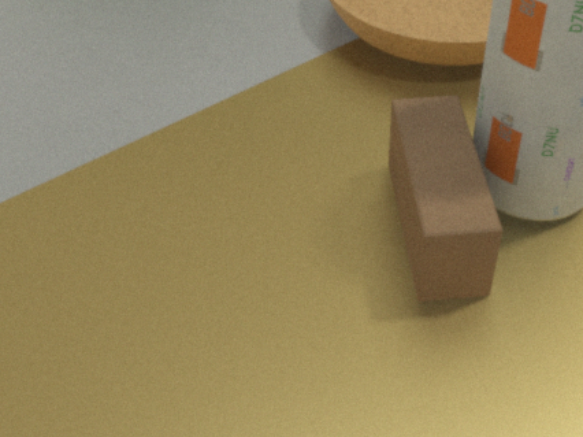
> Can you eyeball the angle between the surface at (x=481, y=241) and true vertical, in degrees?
0°
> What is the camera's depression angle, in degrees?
47°
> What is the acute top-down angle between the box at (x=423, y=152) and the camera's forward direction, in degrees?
1°
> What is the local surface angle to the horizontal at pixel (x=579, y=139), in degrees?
90°
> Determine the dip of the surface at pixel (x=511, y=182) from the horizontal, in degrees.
90°
